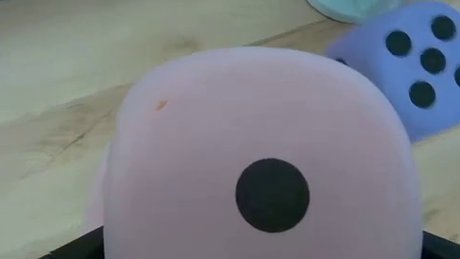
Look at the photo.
Which is closer to the gripper's jaws: the purple die at pixel (x=416, y=49), or the pink die at pixel (x=258, y=191)?
the pink die
